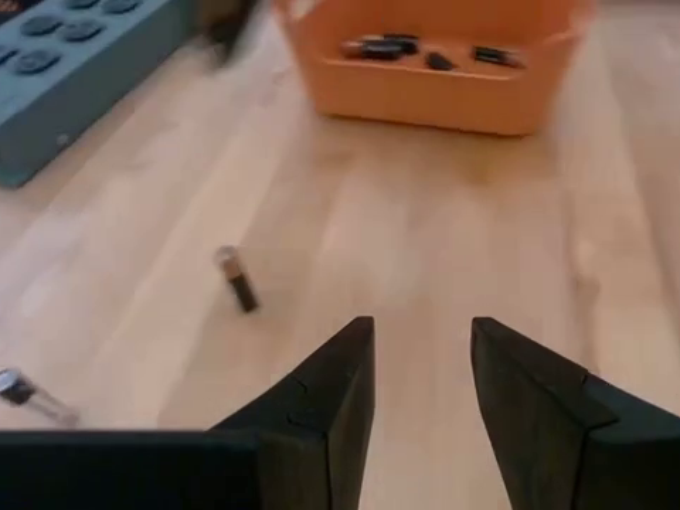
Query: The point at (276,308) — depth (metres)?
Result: about 0.253 m
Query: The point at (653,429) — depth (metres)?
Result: about 0.054 m
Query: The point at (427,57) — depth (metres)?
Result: about 0.412 m
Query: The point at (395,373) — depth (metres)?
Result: about 0.218 m
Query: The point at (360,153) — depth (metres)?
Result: about 0.341 m
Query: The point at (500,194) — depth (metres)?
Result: about 0.298 m
